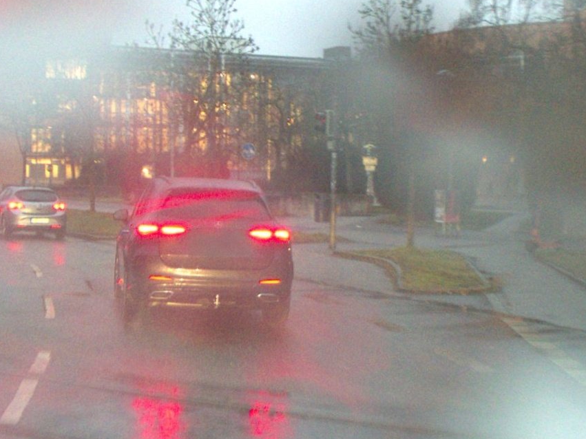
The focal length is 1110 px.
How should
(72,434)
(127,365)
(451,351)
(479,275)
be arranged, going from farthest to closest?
(479,275), (451,351), (127,365), (72,434)

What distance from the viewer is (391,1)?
25.2 m

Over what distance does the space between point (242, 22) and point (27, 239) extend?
34.6ft

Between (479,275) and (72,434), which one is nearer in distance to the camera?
(72,434)

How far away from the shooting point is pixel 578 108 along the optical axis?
37418 millimetres

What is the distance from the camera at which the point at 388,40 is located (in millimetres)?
25344

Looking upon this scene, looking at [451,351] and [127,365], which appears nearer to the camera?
[127,365]

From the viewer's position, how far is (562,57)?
32213 millimetres

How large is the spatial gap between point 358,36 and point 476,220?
13529mm

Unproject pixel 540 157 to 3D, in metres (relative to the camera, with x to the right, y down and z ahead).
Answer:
(8.80, -2.09, 39.25)

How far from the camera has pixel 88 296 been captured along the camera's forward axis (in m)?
11.3

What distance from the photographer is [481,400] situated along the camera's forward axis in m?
7.69

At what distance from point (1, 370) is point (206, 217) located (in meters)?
3.17

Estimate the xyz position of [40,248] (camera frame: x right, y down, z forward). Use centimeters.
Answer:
(-721, 77, 3199)

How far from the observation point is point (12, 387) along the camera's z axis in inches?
321

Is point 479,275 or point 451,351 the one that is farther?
point 479,275

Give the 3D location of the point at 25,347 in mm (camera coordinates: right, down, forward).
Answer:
(-2442, 1117, 10214)

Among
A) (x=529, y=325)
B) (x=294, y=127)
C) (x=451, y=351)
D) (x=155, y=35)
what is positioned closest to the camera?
(x=451, y=351)

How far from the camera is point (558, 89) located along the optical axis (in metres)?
35.8

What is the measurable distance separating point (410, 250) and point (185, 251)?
43.7ft

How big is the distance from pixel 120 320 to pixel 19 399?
3511 millimetres

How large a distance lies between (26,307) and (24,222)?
18.3m

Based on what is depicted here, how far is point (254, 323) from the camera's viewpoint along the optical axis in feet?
37.9
